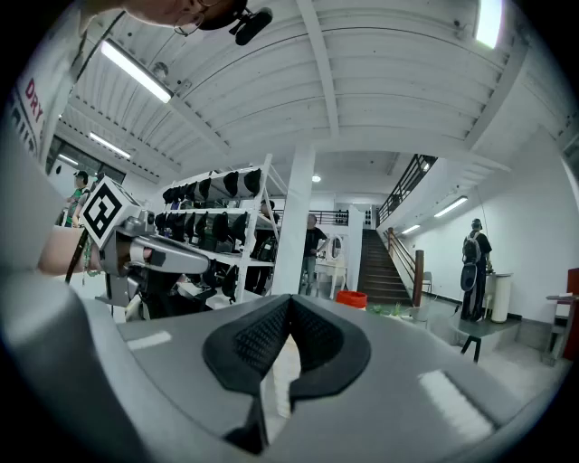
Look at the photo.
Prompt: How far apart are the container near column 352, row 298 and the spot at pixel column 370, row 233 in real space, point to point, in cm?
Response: 605.5 cm

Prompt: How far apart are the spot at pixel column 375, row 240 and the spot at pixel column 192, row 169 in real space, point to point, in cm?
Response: 678.5 cm

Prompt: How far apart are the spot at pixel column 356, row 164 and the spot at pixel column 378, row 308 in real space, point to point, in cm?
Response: 677.2 cm

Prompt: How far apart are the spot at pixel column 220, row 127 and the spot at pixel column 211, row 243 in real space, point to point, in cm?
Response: 187.2 cm

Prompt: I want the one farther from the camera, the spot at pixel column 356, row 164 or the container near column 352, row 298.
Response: The spot at pixel column 356, row 164

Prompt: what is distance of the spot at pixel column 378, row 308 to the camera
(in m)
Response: 0.743 m

